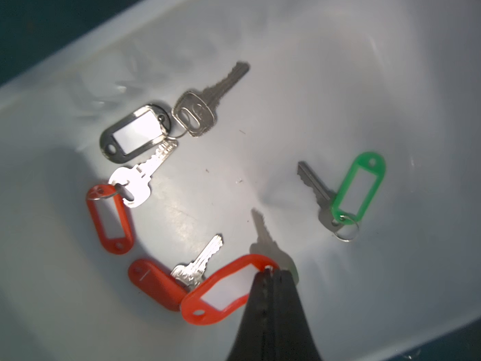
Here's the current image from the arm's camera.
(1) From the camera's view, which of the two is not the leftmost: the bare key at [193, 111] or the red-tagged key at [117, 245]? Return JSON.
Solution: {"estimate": "the bare key"}
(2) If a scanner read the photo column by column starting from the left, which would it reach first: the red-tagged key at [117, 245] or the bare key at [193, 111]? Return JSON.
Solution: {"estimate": "the red-tagged key"}
